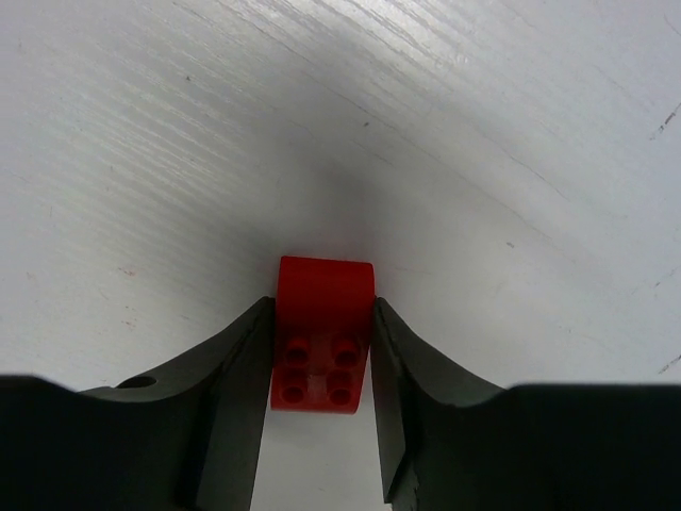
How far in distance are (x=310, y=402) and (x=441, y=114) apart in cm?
10.6

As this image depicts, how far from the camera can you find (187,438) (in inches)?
2.44

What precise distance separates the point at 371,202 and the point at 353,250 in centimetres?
1.8

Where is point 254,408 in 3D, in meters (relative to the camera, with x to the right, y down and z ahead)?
(-0.022, 0.038, 0.108)

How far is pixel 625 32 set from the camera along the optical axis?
117 mm

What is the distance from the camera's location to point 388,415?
8.9 cm

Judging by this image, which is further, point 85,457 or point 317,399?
point 317,399

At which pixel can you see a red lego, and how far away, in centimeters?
[322, 330], 13.7 centimeters

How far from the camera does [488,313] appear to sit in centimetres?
15.7

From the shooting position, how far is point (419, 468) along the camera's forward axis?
0.198ft

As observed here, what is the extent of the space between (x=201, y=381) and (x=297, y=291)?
0.198 feet

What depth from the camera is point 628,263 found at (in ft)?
0.49

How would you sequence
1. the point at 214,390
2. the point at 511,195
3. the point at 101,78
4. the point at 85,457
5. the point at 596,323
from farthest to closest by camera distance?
the point at 596,323 → the point at 511,195 → the point at 101,78 → the point at 214,390 → the point at 85,457

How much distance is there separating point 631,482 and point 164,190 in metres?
0.13

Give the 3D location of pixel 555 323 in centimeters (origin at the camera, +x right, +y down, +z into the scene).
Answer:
(8.4, 2.4, 16.1)

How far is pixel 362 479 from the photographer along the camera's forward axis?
7.68 inches

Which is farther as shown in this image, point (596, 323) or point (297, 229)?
point (596, 323)

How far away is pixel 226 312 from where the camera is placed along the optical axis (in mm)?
151
